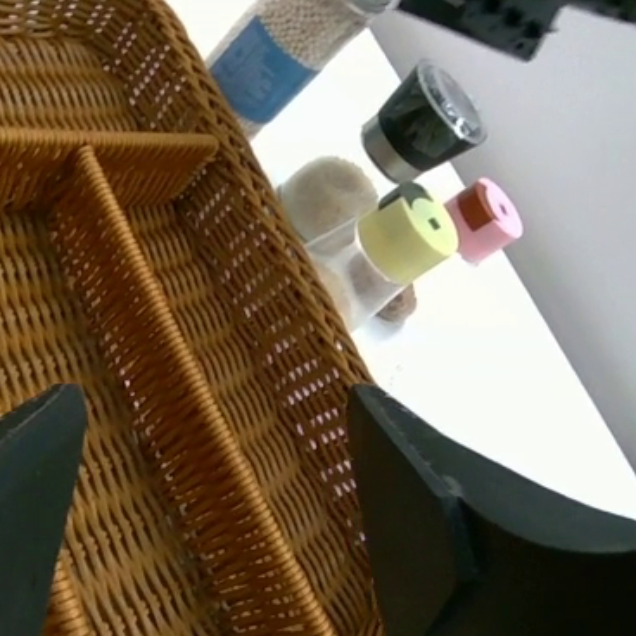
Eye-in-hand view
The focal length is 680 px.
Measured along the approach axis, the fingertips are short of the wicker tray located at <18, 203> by 6.1 in.
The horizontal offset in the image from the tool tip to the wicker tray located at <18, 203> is 3.7 in left.
